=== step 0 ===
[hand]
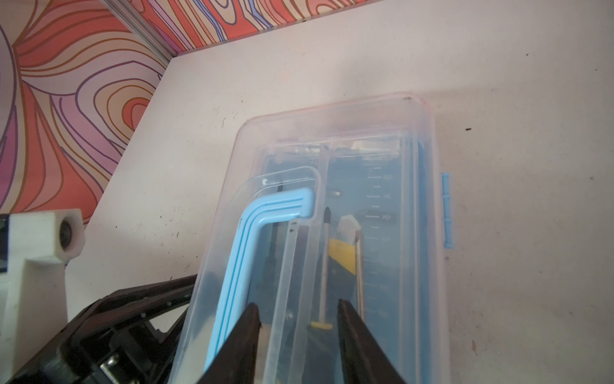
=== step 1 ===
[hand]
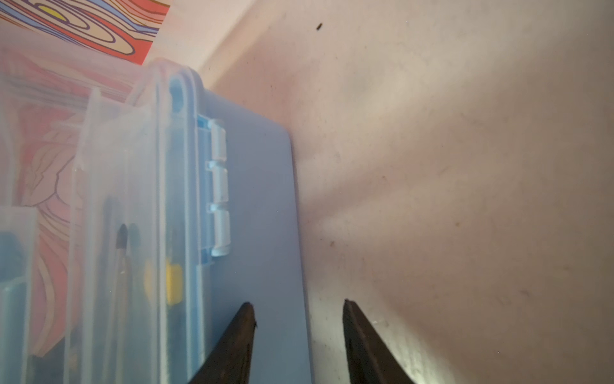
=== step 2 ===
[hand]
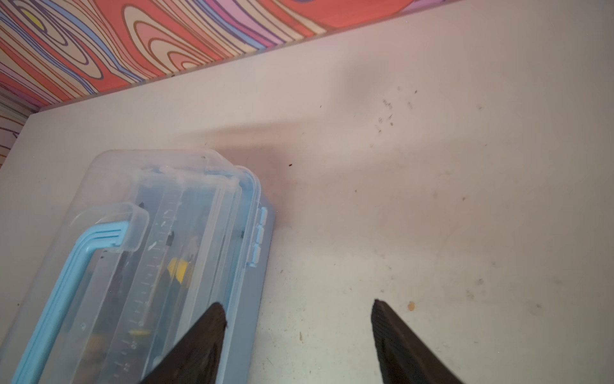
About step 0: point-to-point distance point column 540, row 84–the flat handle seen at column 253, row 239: 11.9 in
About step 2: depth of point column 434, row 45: 11.9 in
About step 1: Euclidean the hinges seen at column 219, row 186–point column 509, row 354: 4.9 in
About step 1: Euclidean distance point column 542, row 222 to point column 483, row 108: 1.6 in
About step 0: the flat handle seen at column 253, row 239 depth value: 5.5 in
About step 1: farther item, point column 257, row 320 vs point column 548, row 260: point column 257, row 320
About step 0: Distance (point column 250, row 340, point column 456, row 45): 13.9 in
